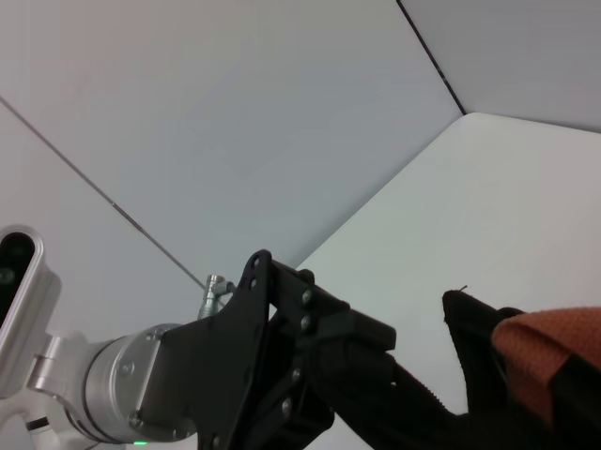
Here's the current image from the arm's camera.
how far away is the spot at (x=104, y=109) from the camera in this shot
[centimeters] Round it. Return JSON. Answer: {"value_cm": 60}
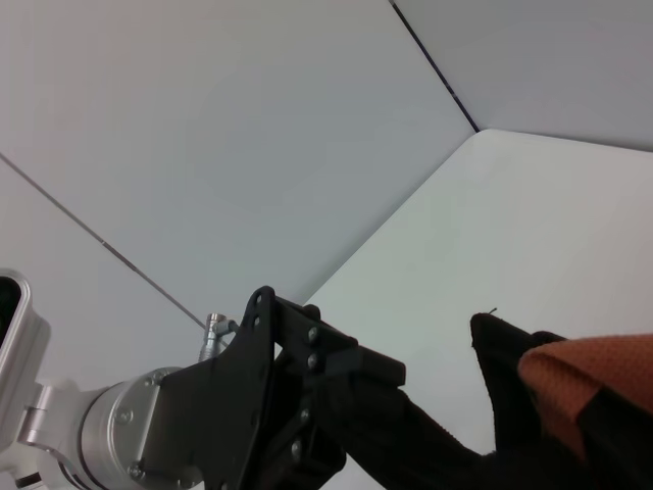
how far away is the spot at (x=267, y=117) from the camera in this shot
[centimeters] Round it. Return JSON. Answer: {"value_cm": 66}
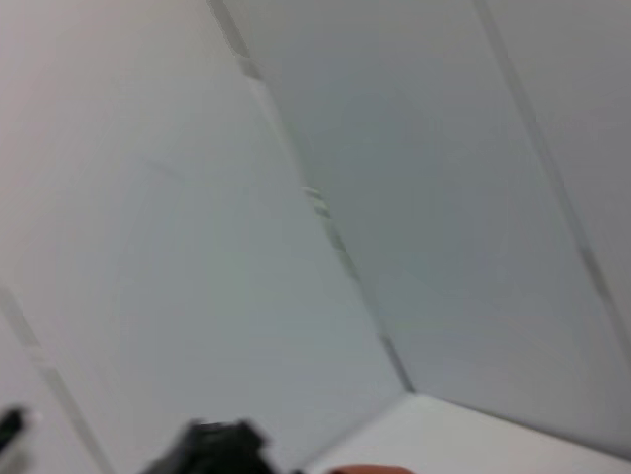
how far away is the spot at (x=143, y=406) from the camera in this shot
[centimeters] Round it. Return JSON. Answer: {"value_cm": 75}
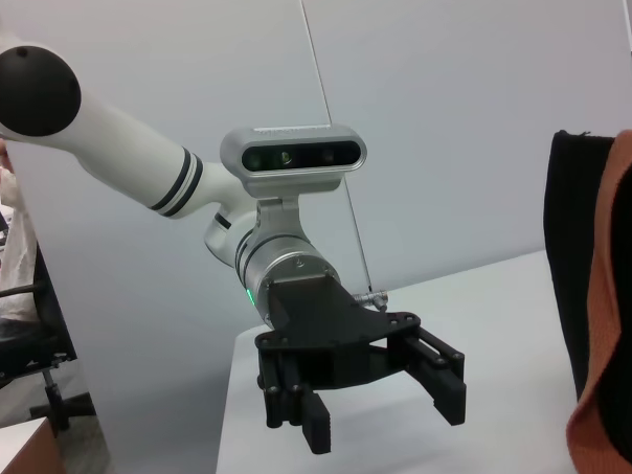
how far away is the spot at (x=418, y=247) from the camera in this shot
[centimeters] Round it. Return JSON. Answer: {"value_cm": 85}
